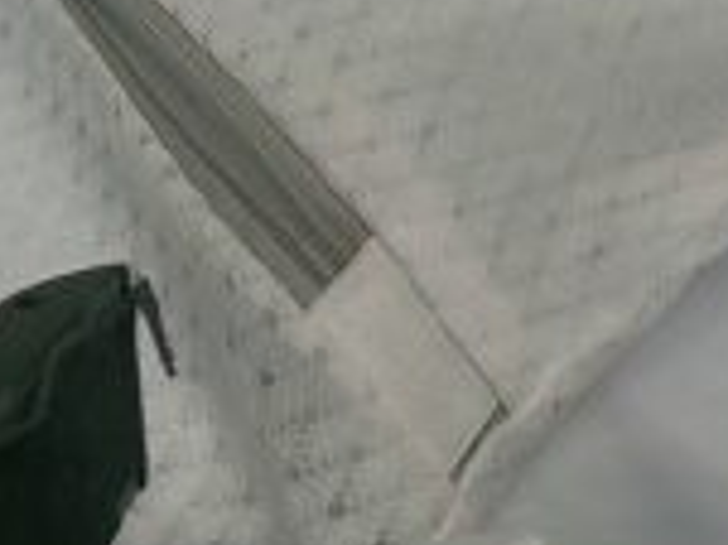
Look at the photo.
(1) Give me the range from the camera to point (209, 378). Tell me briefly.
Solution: Maybe 118 mm.
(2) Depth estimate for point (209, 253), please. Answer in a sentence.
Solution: That's 122 mm.
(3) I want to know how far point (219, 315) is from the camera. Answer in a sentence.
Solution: It's about 118 mm away.
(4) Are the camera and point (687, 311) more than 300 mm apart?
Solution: no
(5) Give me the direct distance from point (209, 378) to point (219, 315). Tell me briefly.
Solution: Close to 7 mm.
